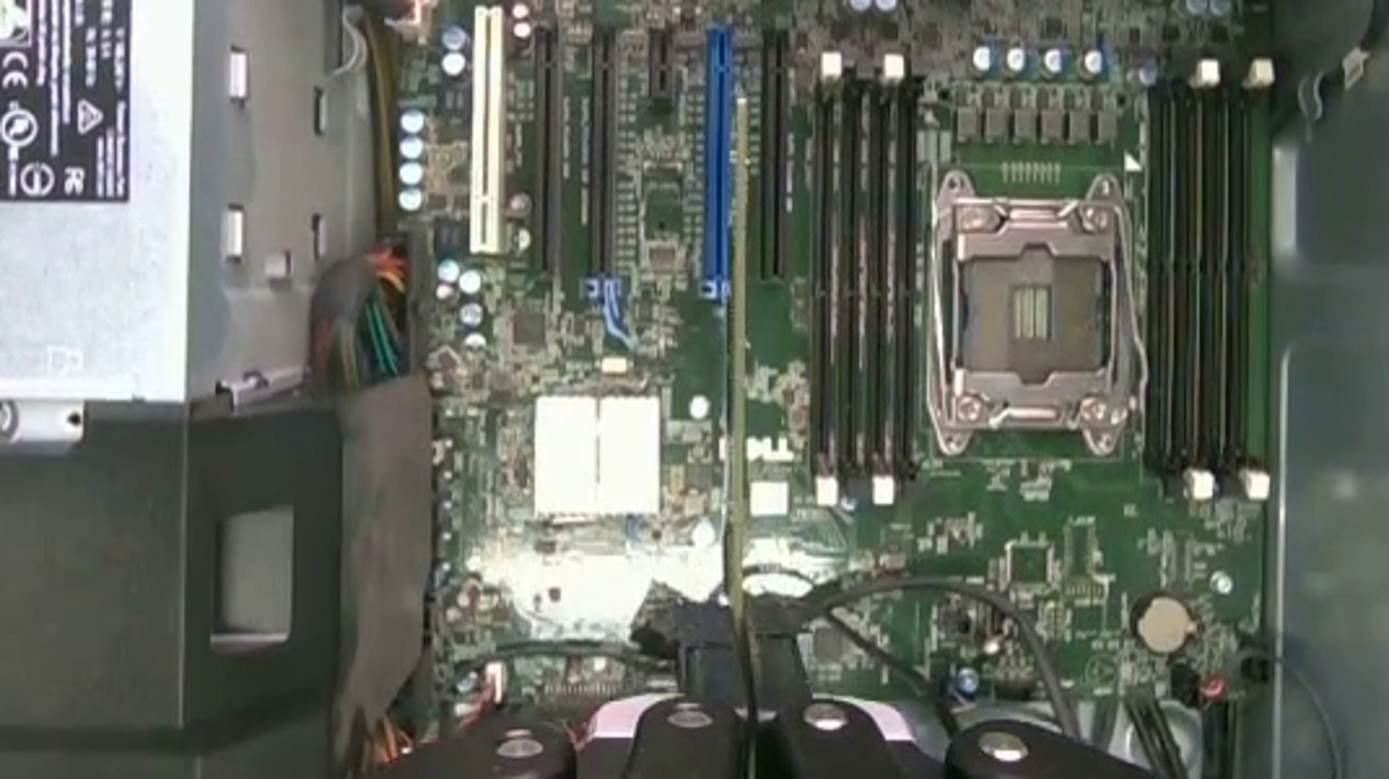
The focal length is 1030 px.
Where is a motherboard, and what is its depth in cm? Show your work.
Position in the image: (1003, 388)
Edges: (429, 285), (1263, 285)
Size in the image = 1263 - 429 = 834 px
Physical size: about 30.6 cm
Depth = focal length * physical size / size in the image = 1030 * 30.6 / 834 = 37.8 cm
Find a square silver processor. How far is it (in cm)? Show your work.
Position in the image: (1037, 349)
Edges: (1034, 428), (1038, 200)
Size in the image = sqrt((1038 - 1034)^2 + (428 - 200)^2) = 228 px
Physical size: about 8.3 cm
Depth = focal length * physical size / size in the image = 1030 * 8.3 / 228 = 37.5 cm
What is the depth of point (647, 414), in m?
0.366
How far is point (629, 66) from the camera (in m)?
0.372
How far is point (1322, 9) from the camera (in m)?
0.353
